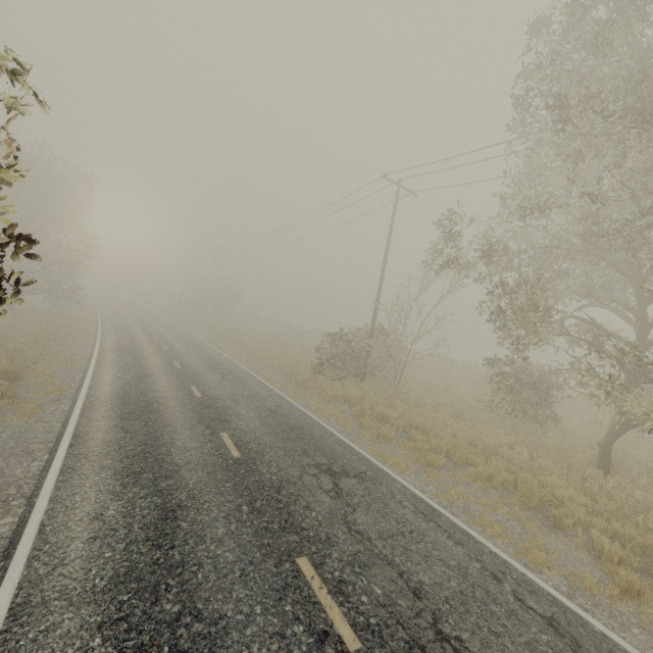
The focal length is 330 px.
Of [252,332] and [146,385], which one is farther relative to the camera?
[252,332]

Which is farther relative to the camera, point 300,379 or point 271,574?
point 300,379

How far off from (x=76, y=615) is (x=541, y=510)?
935 centimetres

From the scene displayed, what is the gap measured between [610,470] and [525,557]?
708cm

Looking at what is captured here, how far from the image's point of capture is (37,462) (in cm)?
717

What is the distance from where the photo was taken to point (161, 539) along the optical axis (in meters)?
5.18

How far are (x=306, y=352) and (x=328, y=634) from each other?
2462 cm

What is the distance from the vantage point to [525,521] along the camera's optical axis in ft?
24.3

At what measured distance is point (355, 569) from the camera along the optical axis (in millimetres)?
5055

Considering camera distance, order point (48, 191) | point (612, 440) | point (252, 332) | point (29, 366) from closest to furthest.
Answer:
point (612, 440) → point (29, 366) → point (48, 191) → point (252, 332)

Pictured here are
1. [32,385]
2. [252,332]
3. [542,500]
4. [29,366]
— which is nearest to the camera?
[542,500]

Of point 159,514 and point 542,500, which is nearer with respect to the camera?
point 159,514

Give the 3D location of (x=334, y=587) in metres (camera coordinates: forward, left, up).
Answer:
(4.68, -0.11, -3.73)

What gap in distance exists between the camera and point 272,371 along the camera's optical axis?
19547mm

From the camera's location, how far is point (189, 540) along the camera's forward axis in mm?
5219

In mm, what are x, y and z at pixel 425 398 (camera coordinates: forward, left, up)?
(17734, -5403, -3907)

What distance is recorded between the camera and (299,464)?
8.16 meters

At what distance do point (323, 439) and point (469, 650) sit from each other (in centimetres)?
637

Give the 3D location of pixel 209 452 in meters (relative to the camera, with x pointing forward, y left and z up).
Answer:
(8.14, 2.91, -3.14)

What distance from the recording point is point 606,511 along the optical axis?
8.37 metres

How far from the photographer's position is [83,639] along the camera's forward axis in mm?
3641

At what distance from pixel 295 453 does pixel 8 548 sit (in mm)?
5508
